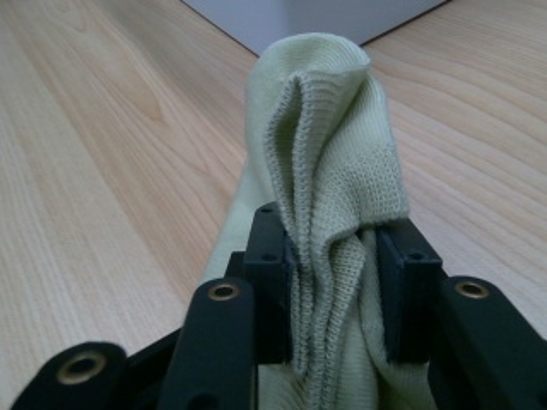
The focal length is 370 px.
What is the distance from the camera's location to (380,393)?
0.277 ft

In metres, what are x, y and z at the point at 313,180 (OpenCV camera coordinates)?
(0.009, -0.006, 0.086)

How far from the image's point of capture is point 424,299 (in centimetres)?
7.1

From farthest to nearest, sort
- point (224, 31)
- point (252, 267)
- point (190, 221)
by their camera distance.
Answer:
point (224, 31)
point (190, 221)
point (252, 267)

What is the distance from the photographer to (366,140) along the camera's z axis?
8.6cm

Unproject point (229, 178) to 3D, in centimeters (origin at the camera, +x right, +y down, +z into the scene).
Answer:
(-1.9, -1.2, 16.6)

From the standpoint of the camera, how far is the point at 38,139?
8.15 inches

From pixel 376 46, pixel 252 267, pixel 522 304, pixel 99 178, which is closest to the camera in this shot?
pixel 252 267

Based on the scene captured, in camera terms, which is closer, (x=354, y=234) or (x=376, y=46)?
(x=354, y=234)

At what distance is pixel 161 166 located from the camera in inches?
6.99

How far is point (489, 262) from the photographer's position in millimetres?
122

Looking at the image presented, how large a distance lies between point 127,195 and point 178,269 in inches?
1.94

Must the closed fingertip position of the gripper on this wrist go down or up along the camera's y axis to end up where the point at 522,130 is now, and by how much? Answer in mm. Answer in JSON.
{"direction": "up", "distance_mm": 39}

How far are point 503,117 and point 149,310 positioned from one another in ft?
0.551

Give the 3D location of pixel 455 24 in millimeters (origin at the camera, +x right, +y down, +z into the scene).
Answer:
(107, -106, 211)

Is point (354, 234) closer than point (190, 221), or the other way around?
point (354, 234)

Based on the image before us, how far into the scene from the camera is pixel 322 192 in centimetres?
8.4

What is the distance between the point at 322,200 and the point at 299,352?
0.109 ft

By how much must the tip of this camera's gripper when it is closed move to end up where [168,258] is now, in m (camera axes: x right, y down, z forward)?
(-0.056, 0.014, 0.034)

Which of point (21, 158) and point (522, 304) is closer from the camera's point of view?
point (522, 304)

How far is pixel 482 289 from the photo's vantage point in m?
0.066

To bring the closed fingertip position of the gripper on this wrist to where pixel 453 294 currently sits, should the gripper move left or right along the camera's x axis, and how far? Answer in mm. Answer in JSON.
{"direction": "right", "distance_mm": 17}

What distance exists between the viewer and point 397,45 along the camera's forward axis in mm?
208

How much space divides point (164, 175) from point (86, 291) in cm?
5.9

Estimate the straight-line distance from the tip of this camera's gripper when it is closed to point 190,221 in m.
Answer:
0.066

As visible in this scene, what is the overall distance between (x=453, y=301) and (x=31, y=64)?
0.303 m

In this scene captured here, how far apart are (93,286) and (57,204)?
0.053m
